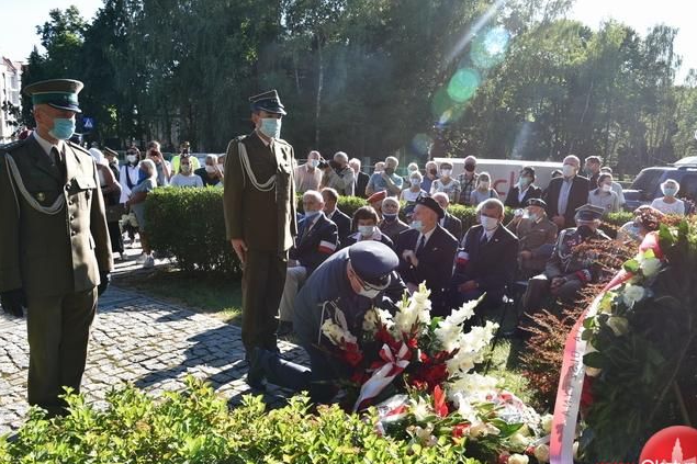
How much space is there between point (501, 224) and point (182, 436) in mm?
5047

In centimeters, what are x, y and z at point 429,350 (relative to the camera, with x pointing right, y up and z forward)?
(53, -77, 366)

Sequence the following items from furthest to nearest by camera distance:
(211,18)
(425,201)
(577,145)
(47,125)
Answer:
(577,145)
(211,18)
(425,201)
(47,125)

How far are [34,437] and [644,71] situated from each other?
55.3 meters

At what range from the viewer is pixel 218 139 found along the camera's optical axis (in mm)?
33457

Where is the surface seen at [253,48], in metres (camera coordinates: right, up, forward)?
(-5.63, 10.80, 33.46)

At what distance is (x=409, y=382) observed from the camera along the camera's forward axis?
349 cm

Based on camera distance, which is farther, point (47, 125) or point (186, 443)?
point (47, 125)

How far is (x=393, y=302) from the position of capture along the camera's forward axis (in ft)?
14.6

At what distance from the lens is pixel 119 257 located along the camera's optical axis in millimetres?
10495

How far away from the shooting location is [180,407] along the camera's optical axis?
2.43 m

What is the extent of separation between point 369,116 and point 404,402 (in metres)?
30.7

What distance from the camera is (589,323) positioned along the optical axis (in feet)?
9.14

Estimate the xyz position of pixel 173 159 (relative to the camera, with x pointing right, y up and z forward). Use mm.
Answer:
(-4652, 1927, 15119)

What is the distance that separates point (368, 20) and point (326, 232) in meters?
28.3

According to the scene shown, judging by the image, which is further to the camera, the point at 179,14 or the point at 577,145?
the point at 577,145

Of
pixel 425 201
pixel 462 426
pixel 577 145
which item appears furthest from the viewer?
pixel 577 145

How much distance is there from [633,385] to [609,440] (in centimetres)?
29

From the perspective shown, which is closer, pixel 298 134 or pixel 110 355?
pixel 110 355

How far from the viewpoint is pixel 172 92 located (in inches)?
1325

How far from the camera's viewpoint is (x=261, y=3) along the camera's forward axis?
108ft

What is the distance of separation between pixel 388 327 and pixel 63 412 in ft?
7.35

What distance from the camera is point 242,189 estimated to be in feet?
16.4
